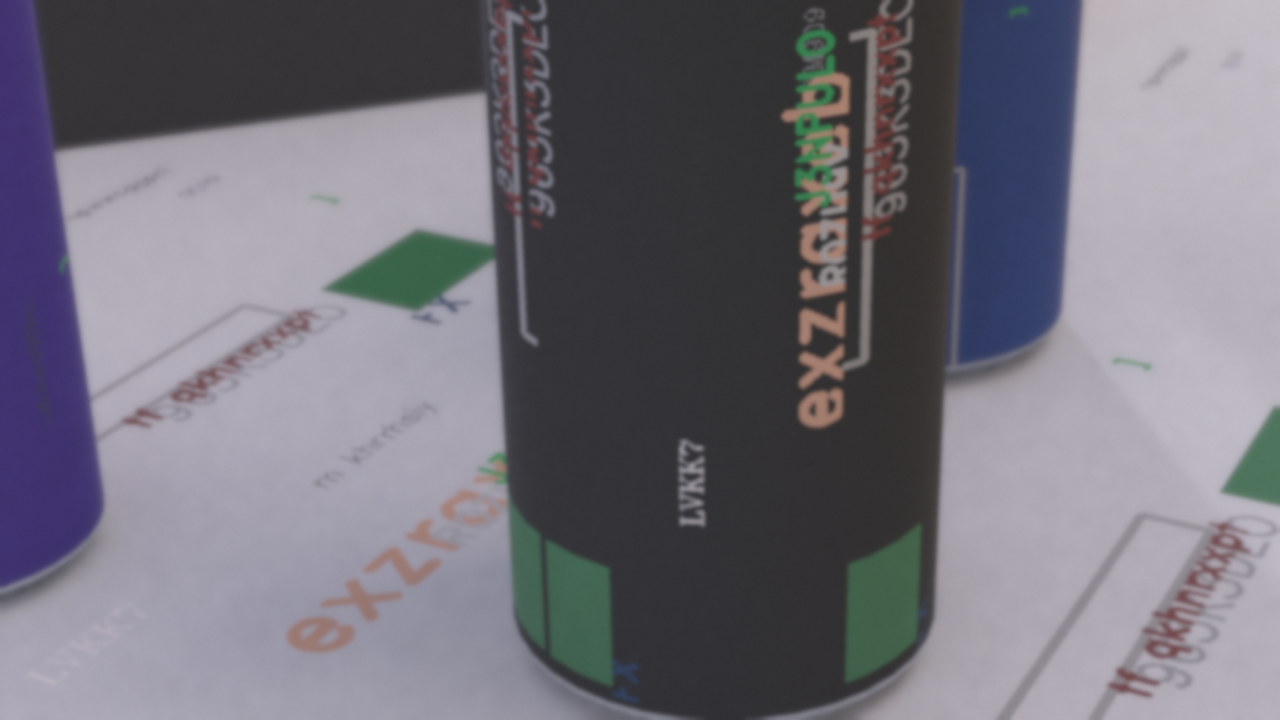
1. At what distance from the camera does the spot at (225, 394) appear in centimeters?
43.1 cm
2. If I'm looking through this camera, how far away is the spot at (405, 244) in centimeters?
49.4 cm
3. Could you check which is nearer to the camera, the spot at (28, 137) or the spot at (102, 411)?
the spot at (28, 137)
